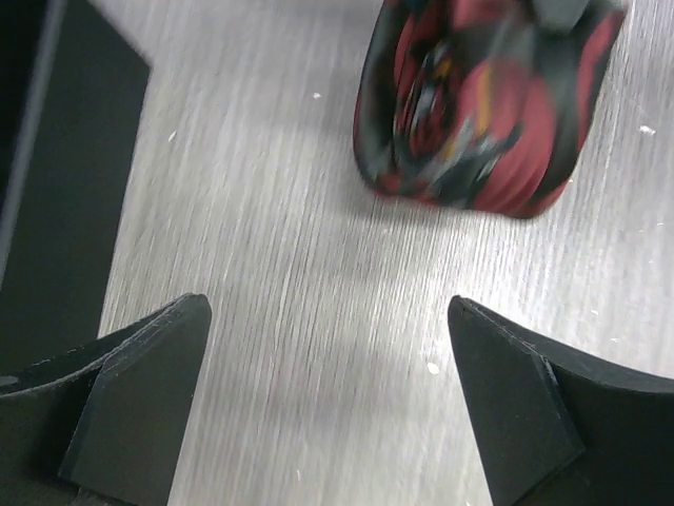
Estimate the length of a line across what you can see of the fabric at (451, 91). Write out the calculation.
Actual size ≈ 8.4 cm
Edges: (361, 77), (593, 113)
Apparent size = √((593 - 361)² + (113 - 77)²) = 235 px
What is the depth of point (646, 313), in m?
0.23
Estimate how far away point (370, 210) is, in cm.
24.0
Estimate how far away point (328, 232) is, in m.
0.24
